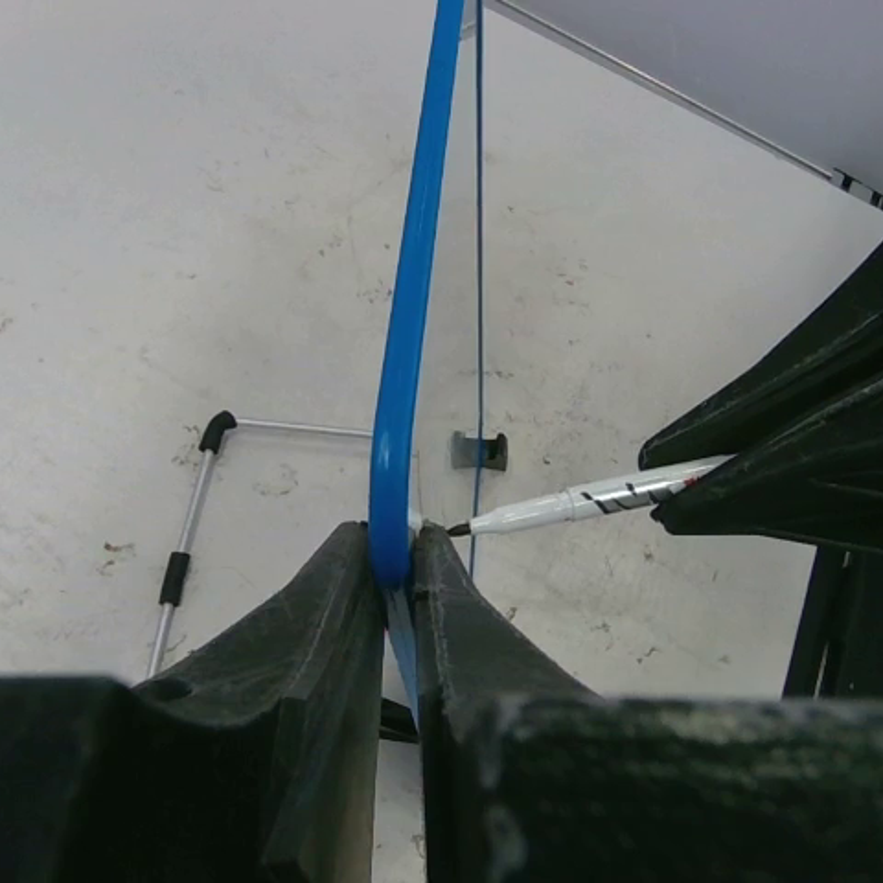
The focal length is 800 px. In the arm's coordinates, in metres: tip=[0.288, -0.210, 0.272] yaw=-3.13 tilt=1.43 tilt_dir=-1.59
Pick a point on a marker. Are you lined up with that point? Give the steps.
Marker: at (602, 497)
Where the gripper would land if lowered straight down: (290, 769)
Offset right in the picture ≈ 0.065 m
Offset up in the picture ≈ 0.040 m
Picture right, in the arm's axes = (cos(yaw), sin(yaw)) = (cos(-3.13), sin(-3.13)) = (-1.000, -0.012)
Picture up, in the arm's axes = (-sin(yaw), cos(yaw)) = (0.012, -1.000)
Move = offset right · picture right + offset up · picture up = 0.065 · (-1.000, -0.012) + 0.040 · (0.012, -1.000) = (-0.065, -0.041) m
New position = tip + move = (0.288, -0.210) + (-0.065, -0.041) = (0.223, -0.251) m
Distance to move = √((-0.065)² + (-0.041)²) = 0.077 m
Lined up (within 0.02 m)? 0.077 ≥ 0.02, so no
